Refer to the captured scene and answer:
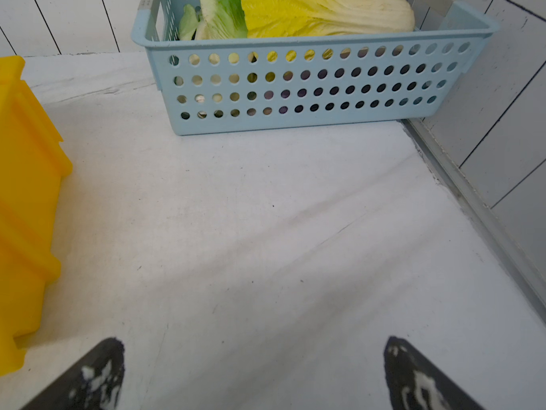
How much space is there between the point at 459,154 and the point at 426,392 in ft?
1.006

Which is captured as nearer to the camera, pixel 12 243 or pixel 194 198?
pixel 12 243

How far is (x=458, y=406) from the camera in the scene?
2.81 inches

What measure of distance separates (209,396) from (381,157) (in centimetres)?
21.9

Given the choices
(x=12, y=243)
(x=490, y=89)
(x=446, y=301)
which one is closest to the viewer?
(x=12, y=243)

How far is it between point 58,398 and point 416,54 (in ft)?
0.947

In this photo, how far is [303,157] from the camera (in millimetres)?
245

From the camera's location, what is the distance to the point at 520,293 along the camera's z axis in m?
0.186

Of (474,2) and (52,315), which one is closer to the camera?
(52,315)

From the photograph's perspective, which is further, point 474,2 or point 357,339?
point 474,2

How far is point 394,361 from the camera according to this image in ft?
0.334

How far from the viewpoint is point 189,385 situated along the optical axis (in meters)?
0.140

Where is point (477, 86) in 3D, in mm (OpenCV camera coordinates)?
(210, -115, 291)

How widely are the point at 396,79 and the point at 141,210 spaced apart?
24.2 centimetres

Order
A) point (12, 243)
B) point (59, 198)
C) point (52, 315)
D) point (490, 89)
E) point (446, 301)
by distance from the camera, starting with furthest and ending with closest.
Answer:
point (490, 89) > point (59, 198) > point (446, 301) > point (52, 315) > point (12, 243)

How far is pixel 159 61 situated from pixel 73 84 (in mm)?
182

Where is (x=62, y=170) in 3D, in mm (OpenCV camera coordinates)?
(-174, -27, 208)

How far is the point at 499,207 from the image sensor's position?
281 mm

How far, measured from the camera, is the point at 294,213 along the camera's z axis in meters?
0.209

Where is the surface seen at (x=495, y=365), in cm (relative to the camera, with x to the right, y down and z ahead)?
(12.3, 8.3, 16.0)

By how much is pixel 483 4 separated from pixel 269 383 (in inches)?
14.44

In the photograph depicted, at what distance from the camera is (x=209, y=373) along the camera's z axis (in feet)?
0.472

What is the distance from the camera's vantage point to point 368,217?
212mm
